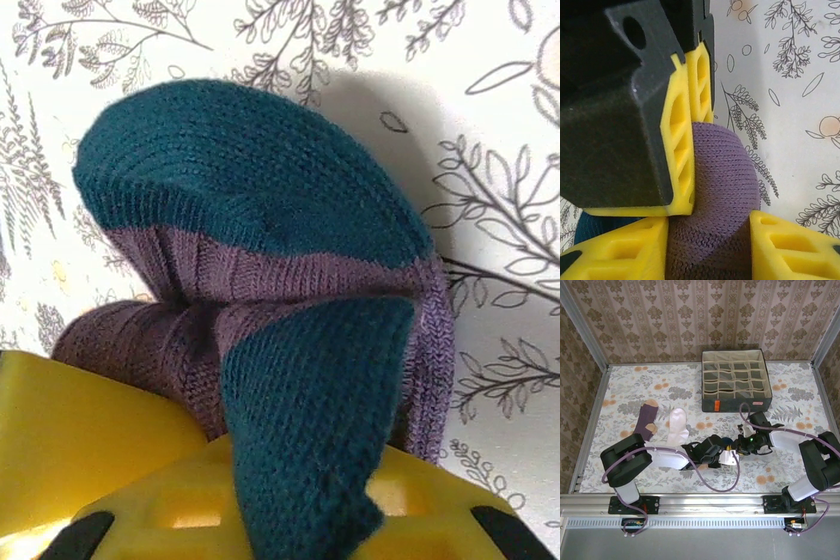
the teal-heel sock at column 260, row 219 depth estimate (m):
0.089
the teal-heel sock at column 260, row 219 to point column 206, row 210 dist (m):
0.013
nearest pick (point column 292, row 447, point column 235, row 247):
point column 292, row 447
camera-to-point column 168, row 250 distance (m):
0.108
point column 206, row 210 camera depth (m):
0.095
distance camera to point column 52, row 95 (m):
0.163
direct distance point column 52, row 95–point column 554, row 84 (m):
0.159
